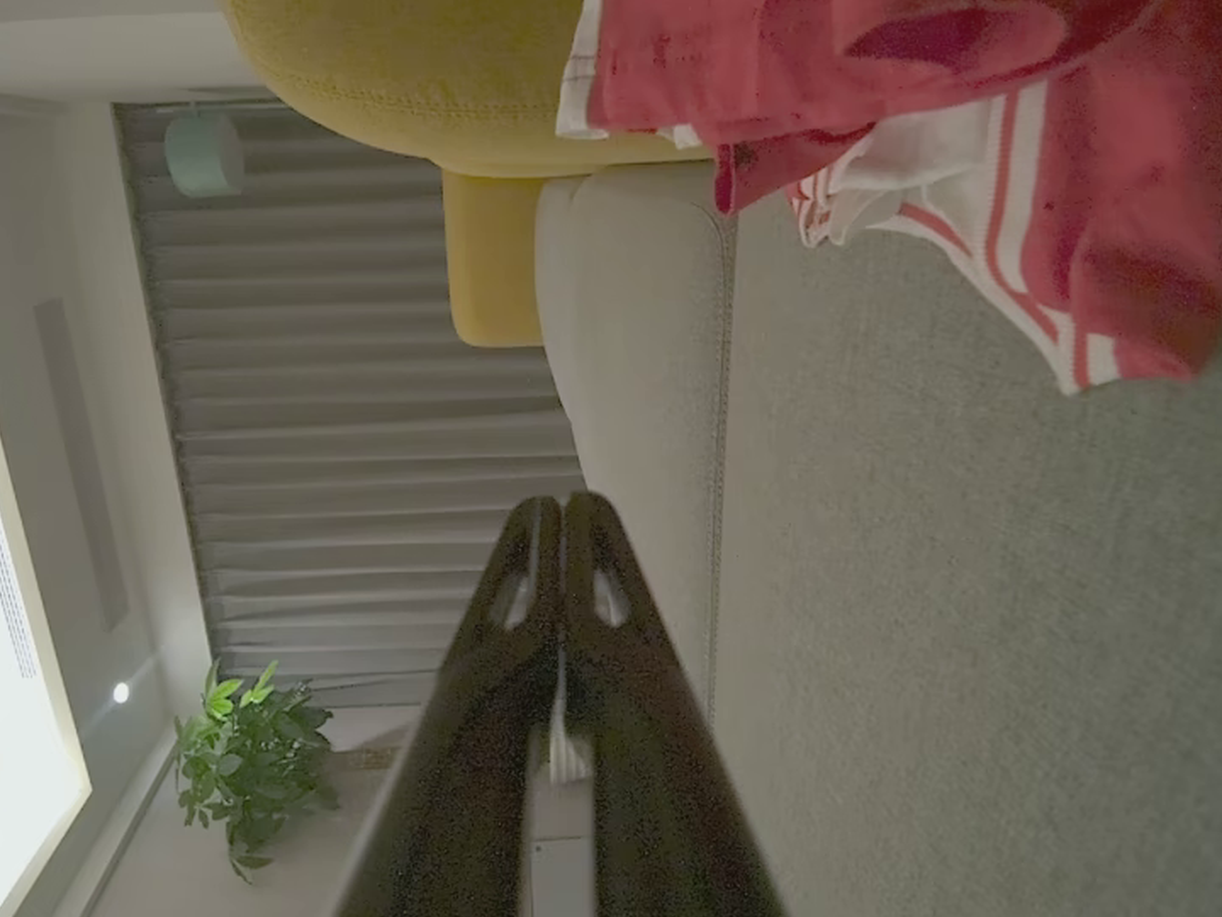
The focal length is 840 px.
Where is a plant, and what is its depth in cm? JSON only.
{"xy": [255, 749], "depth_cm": 350.3}
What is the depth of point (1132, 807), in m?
0.154
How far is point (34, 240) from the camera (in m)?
3.429
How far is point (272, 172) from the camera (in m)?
3.662
